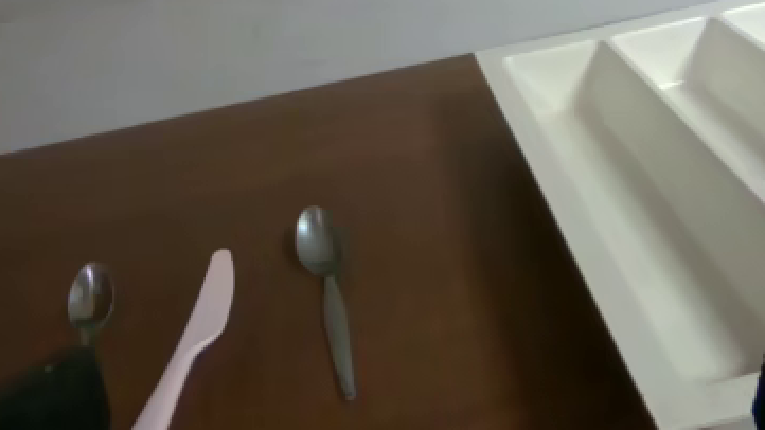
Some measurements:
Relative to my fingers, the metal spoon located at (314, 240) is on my left.
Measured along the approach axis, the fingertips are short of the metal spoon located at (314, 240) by 0.261 m.
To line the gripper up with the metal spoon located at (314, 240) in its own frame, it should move 0.070 m left and 0.158 m down.
